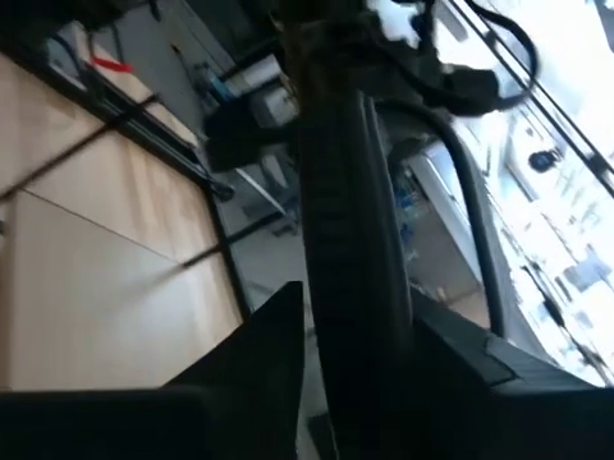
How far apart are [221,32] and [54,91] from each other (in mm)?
4989

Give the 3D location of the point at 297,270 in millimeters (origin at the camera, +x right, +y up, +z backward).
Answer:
(-98, -421, -4379)

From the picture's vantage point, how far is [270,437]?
6.1cm

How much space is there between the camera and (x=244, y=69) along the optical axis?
15.591ft

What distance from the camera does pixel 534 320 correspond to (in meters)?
4.052

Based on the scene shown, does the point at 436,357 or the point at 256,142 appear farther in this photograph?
the point at 256,142

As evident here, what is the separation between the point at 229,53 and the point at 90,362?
5.295 meters

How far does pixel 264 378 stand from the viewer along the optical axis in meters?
0.060

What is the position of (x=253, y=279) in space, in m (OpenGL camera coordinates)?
(-0.412, -0.383, -3.263)

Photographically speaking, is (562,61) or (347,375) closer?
(347,375)

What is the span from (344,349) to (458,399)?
2.1 cm

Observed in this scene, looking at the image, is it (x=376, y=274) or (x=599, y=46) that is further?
(x=599, y=46)

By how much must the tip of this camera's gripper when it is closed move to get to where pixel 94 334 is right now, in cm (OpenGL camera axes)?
(-17.5, -6.2, -21.0)

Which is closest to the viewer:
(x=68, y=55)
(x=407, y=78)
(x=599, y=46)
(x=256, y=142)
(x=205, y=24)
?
(x=407, y=78)

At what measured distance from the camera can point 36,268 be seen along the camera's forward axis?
300 millimetres

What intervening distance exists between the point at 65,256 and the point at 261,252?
337.2 centimetres

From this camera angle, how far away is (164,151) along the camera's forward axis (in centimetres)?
67.4

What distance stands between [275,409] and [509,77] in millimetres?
3779

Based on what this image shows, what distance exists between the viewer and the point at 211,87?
437.1 centimetres

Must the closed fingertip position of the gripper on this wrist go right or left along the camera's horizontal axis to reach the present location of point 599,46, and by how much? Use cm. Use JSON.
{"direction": "right", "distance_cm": 189.4}

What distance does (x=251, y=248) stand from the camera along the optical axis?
351.4cm

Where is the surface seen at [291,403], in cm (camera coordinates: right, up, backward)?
(-0.3, -3.2, -7.6)

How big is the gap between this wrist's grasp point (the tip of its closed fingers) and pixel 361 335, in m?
0.033

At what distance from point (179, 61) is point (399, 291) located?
15.379 ft

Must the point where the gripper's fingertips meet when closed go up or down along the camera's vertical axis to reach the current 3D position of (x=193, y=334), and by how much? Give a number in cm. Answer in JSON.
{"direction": "down", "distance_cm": 9.3}

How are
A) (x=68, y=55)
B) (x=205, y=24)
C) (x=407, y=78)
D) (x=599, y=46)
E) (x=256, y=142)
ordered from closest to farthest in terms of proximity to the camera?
(x=407, y=78) < (x=256, y=142) < (x=68, y=55) < (x=599, y=46) < (x=205, y=24)

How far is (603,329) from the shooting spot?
358.2 cm
